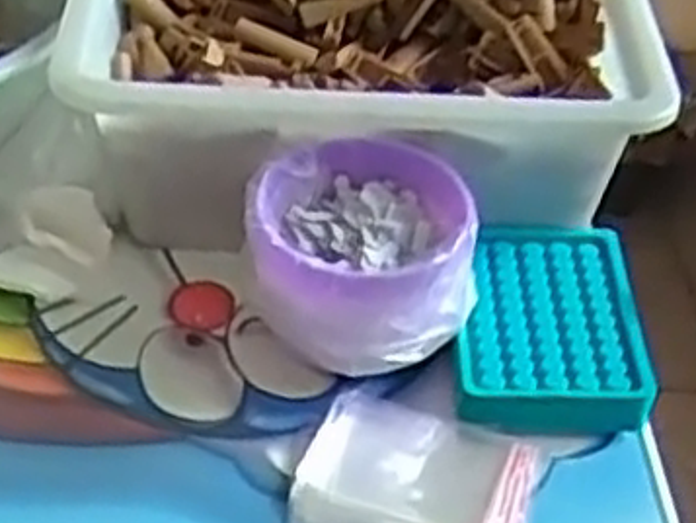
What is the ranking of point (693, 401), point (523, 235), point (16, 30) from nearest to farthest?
1. point (523, 235)
2. point (16, 30)
3. point (693, 401)

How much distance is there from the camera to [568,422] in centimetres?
65.2

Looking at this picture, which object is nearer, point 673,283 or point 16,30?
point 16,30

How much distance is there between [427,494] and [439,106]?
0.668 ft

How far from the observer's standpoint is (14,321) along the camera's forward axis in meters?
0.70

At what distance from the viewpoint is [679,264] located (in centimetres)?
144.6

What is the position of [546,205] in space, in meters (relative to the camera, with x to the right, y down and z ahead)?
(0.108, -0.030, 0.718)

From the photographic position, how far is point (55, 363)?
2.221 feet

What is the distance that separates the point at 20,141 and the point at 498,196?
0.863ft

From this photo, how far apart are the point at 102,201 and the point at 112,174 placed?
3.7cm

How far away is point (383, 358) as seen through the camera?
64.2cm

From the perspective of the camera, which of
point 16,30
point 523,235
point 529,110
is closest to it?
point 529,110

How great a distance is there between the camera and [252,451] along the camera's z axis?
25.37 inches

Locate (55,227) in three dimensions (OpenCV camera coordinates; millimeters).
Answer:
(-158, -18, 721)

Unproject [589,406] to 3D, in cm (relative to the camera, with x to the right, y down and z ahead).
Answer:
(11.8, 7.1, 64.6)

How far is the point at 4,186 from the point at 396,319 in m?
0.24

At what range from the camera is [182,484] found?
0.63 metres

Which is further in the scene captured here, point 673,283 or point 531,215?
point 673,283

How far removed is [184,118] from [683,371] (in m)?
0.88

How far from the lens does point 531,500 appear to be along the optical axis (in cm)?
62.4

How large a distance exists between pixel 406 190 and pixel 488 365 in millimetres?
102

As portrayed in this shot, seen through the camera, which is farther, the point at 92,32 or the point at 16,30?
the point at 16,30

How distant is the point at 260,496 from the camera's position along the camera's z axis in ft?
2.05
